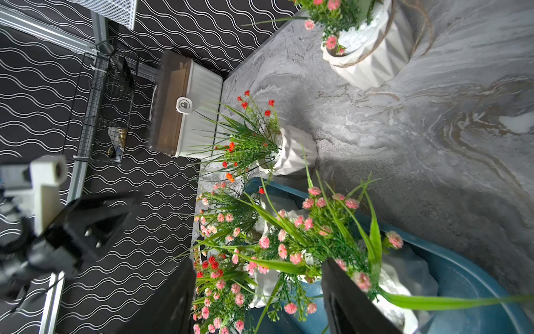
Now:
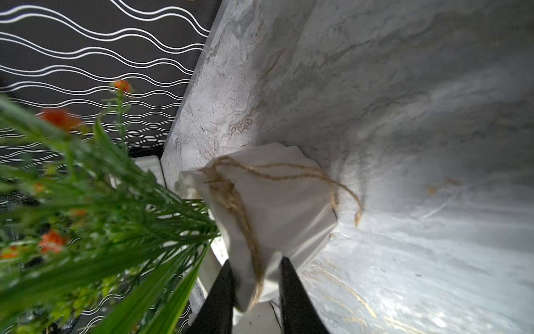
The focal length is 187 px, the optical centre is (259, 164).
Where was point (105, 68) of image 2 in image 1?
out of view
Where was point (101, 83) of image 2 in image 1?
out of view
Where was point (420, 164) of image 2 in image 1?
[442, 19]
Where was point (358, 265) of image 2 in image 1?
[397, 77]
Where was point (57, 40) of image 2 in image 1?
out of view
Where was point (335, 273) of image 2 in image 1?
[380, 88]
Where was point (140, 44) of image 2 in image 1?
out of view
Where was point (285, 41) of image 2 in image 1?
out of view
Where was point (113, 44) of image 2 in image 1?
out of view
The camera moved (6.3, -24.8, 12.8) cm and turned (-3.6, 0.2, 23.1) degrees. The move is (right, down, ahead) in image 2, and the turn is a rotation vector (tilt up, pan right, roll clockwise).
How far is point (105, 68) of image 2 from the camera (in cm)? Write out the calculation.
In image 1: out of view, so can't triangulate
Estimated depth ≈ 25.4 cm
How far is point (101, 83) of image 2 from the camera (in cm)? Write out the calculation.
In image 1: out of view, so can't triangulate
Estimated depth ≈ 27.7 cm
